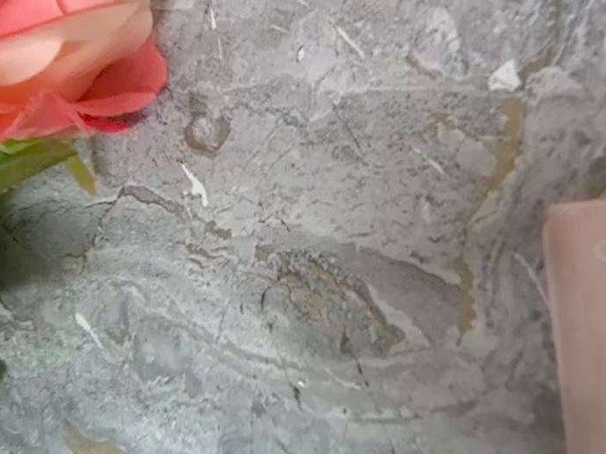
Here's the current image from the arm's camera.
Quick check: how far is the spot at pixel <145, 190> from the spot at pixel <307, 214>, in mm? About 53 mm
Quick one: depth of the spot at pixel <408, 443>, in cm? About 13 cm
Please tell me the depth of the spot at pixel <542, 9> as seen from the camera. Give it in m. About 0.12 m
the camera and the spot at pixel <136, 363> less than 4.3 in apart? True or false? False
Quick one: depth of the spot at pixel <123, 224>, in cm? About 17 cm
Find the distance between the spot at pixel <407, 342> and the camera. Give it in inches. About 5 in
